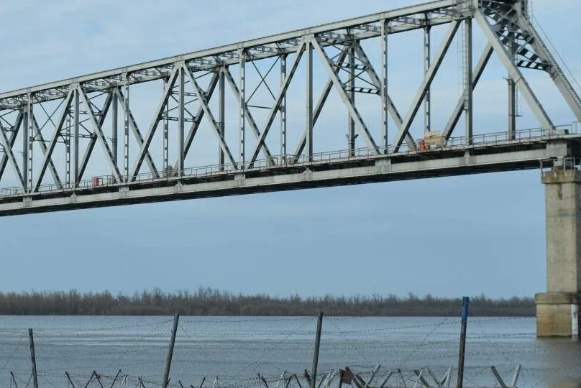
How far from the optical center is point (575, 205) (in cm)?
6645

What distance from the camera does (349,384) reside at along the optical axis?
26.0m

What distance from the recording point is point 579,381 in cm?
3838

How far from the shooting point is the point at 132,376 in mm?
39313

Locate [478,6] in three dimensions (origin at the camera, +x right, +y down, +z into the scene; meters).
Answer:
(11.00, -11.05, 72.77)

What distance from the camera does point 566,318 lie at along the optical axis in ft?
214

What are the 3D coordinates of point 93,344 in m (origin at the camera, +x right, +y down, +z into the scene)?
(-12.26, 9.42, 74.13)

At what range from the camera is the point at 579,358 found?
5151 cm

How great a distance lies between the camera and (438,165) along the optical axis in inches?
2915

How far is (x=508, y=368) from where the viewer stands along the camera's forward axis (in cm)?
4471

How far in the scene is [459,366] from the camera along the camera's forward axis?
49.2 ft
